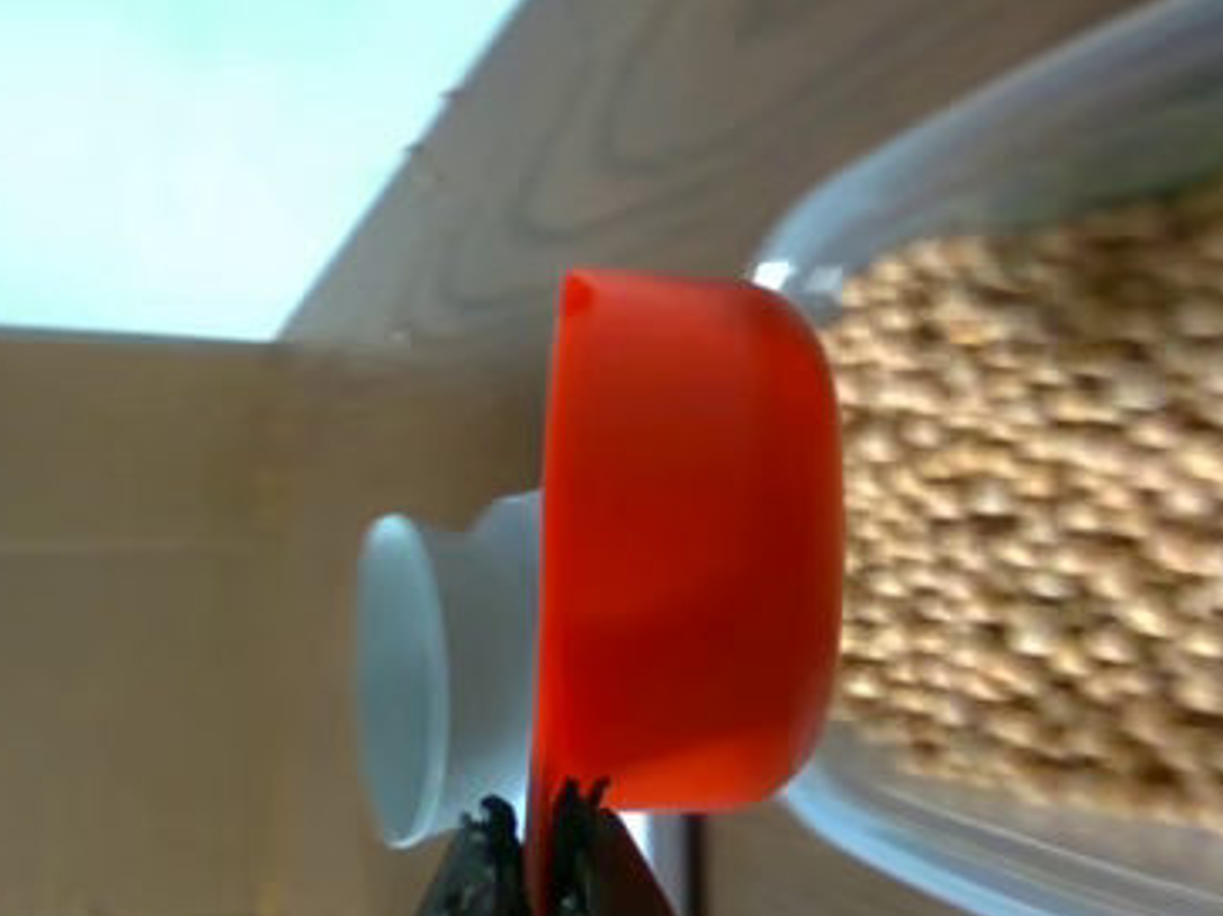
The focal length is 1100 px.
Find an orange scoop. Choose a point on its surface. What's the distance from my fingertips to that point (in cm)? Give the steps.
Where the fingertips would meet: pixel (506, 914), depth ~ 9.5 cm
Orange scoop: pixel (695, 429), depth ~ 10.5 cm
Forward = object depth - fingertip depth = 10.5 - 9.5 = 1.0 cm
Right of the fingertips ~ 1.8 cm
Down from the fingertips ~ -4.3 cm
Straight-line distance = sqrt(forward**2 + right**2 + down**2) = sqrt(1.0**2 + 1.8**2 + (-4.3)**2) = 4.8 cm
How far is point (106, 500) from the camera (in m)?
1.12
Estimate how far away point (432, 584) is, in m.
0.36
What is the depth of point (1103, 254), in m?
0.16
